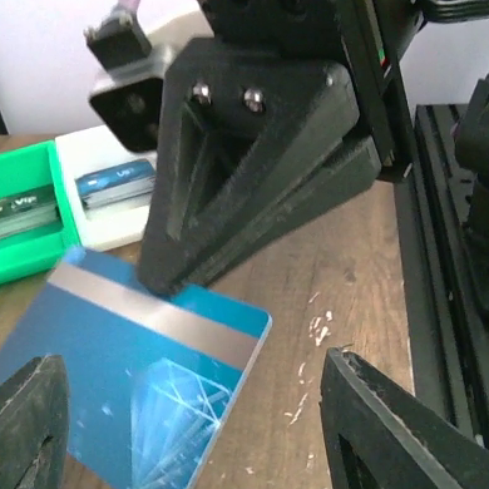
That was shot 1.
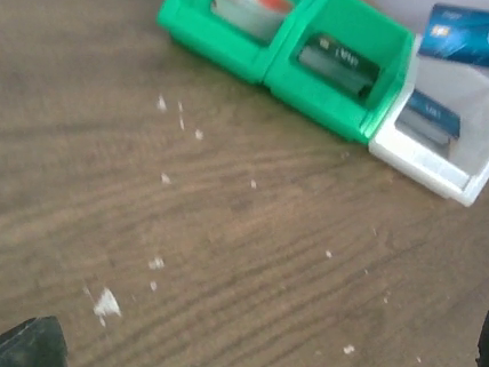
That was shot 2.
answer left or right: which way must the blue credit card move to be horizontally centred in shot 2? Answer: left
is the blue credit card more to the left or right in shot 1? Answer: left
